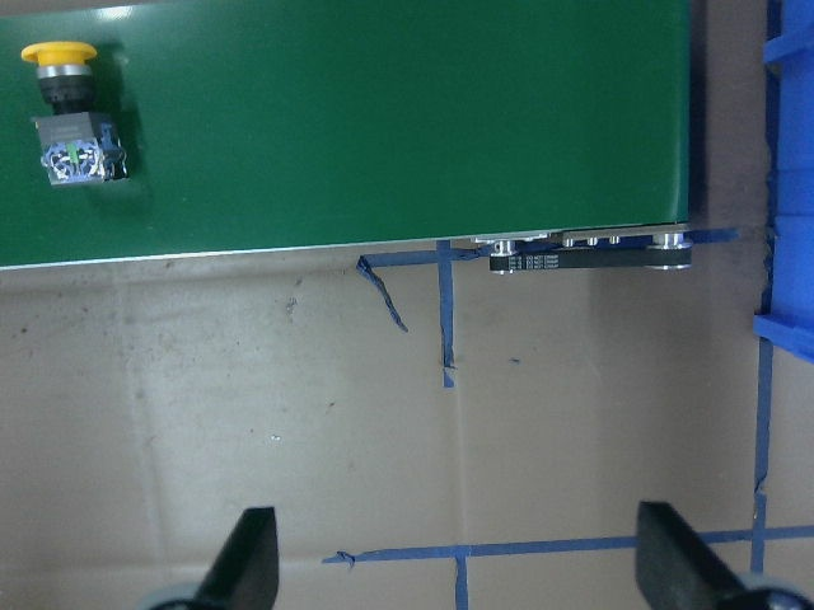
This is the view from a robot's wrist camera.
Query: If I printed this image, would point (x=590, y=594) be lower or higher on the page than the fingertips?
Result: Lower.
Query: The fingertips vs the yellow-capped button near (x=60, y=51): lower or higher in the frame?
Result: Lower.
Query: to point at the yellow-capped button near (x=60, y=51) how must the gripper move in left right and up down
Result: Left 21.5 centimetres / up 18.4 centimetres.
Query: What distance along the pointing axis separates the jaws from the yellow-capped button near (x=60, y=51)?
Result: ~20.1 centimetres.
